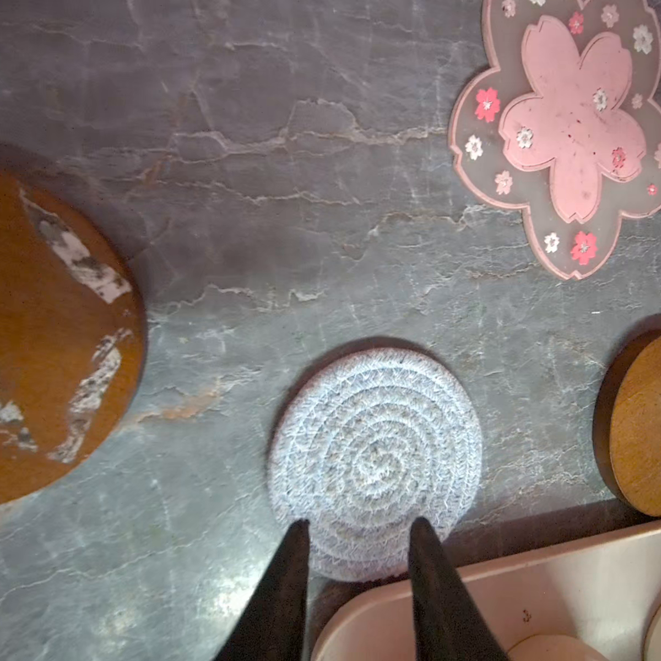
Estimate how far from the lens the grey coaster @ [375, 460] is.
180 mm
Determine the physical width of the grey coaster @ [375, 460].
108 mm
